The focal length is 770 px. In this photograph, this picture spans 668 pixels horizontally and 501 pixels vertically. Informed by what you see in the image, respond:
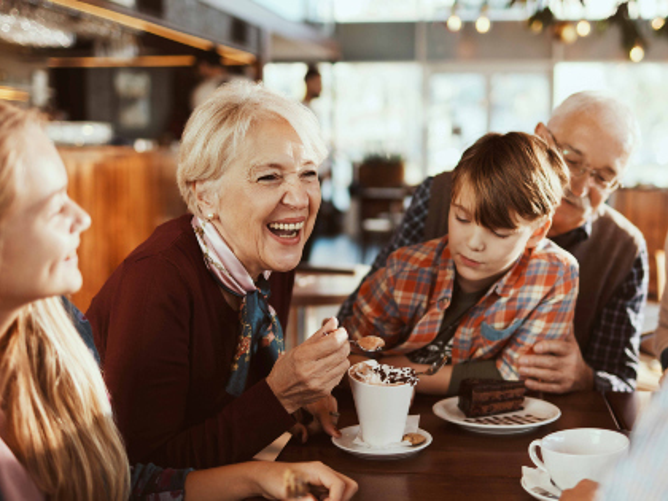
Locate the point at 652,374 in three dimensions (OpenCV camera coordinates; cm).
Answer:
(134, 52, 317)

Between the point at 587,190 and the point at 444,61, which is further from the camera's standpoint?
the point at 444,61

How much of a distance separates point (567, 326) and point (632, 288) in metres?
0.58

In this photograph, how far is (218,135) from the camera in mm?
1539

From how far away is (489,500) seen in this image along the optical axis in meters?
1.14

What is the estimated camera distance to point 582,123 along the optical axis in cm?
236

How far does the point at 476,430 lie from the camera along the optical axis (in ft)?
4.76

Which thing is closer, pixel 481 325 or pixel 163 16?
pixel 481 325

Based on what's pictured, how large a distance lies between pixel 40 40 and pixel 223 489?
23.0 ft

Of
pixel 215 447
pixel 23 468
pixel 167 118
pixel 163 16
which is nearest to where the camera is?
pixel 23 468

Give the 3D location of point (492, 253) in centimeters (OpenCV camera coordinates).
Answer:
(37, 1, 179)

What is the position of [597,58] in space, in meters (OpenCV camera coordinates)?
(4.07, -2.98, 11.68)

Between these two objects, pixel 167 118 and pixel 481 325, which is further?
pixel 167 118

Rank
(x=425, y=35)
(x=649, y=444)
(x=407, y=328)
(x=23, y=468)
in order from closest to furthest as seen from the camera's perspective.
(x=649, y=444) → (x=23, y=468) → (x=407, y=328) → (x=425, y=35)

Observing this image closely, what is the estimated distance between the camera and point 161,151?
5.85 metres

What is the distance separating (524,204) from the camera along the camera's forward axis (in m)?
1.72

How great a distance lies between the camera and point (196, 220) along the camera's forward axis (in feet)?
5.29

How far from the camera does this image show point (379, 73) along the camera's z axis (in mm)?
12845

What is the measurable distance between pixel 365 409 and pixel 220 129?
619mm

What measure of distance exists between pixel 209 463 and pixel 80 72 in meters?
10.2

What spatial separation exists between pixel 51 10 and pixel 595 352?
198 inches

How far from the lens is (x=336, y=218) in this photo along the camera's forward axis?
500 inches

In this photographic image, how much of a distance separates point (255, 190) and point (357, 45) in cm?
1165
